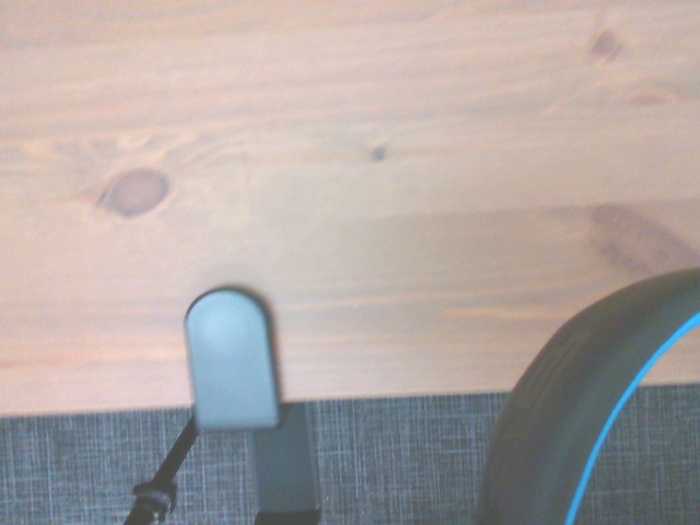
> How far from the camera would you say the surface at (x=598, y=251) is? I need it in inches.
11.6
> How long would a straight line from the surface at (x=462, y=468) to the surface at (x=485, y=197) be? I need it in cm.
77.0
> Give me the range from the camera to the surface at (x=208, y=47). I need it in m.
0.300
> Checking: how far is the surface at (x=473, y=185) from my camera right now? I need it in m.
0.296
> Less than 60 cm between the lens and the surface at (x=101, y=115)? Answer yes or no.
yes
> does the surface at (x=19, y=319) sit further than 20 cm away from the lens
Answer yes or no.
yes
